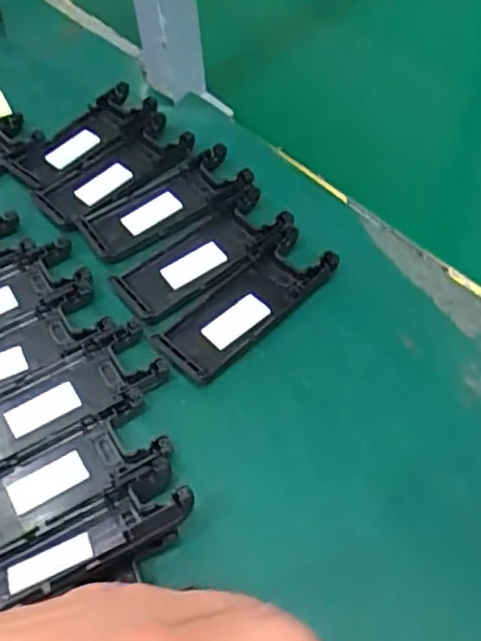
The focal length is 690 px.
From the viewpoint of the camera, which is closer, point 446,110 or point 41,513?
point 41,513

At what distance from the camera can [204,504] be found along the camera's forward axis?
307 mm

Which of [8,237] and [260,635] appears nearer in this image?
[260,635]

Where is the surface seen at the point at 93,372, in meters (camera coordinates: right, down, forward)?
(-0.075, 0.027, 0.349)

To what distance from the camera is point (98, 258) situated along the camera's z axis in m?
0.387

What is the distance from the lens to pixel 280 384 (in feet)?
1.117

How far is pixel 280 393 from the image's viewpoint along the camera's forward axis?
0.338 m

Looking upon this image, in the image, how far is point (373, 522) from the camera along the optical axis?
0.304m

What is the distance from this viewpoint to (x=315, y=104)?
71.1 centimetres

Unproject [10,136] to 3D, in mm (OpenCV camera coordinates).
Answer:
(-156, -125, 465)

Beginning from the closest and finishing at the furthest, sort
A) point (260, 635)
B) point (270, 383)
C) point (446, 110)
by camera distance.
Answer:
point (260, 635) < point (270, 383) < point (446, 110)

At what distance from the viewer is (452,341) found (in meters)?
0.352

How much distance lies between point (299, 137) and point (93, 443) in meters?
0.510

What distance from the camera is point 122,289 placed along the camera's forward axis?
376 millimetres

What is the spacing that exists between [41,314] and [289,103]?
16.65 inches

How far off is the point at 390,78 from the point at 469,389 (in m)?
0.478

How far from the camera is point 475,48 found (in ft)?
2.375

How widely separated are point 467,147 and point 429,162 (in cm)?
4.5

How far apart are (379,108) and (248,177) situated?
387 mm

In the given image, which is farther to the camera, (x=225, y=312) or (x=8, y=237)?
(x=8, y=237)

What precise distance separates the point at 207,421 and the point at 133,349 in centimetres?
5.7

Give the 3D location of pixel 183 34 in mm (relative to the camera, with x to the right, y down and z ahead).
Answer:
(-38, -191, 463)

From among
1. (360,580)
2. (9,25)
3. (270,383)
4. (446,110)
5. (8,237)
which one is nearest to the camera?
(360,580)
